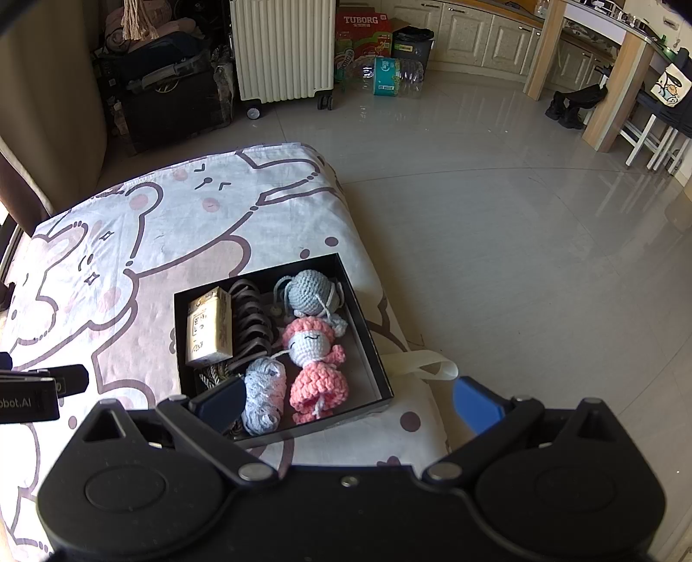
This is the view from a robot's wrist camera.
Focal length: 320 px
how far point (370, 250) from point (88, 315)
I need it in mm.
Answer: about 566 mm
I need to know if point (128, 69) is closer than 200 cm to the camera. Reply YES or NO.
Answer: YES
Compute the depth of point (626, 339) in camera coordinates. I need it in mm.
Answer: about 600 mm
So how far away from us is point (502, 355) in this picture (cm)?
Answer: about 57.3 cm
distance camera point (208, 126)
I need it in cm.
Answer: about 94.4 cm
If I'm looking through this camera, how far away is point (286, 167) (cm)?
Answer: about 56.9 cm
